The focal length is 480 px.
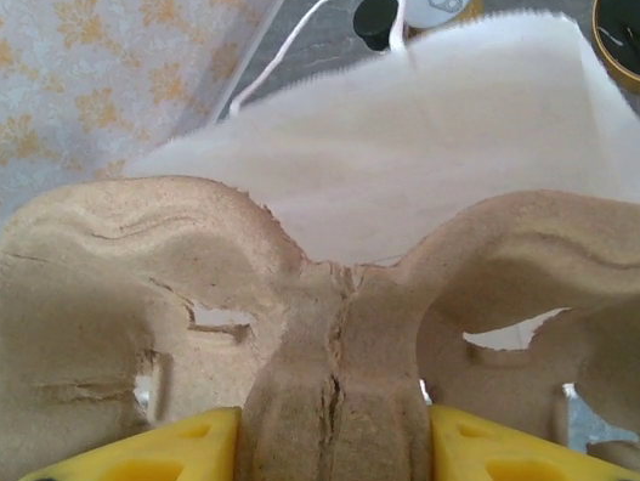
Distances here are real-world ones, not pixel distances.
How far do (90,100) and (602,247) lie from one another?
1.922 feet

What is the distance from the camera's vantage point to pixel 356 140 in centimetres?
28.1

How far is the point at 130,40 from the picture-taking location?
555 millimetres

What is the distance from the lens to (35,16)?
18.71 inches

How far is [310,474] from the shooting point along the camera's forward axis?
0.250 ft

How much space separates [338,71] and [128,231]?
0.479m

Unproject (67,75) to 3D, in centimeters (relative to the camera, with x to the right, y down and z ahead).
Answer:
(-27.3, -17.8, 52.1)

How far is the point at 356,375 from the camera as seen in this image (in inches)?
3.09

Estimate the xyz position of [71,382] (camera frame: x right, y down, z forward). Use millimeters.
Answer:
(-66, 38, 127)

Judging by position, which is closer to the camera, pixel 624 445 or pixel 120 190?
pixel 120 190

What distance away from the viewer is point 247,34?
0.670m

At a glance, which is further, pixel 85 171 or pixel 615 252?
pixel 85 171

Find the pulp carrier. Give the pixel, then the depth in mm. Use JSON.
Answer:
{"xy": [341, 328], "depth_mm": 80}

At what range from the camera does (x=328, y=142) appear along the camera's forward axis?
0.283 metres

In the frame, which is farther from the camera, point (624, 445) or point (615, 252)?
point (624, 445)

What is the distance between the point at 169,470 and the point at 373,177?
23.2cm

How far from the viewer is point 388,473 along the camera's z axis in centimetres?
7.5

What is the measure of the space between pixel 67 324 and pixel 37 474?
0.206 ft
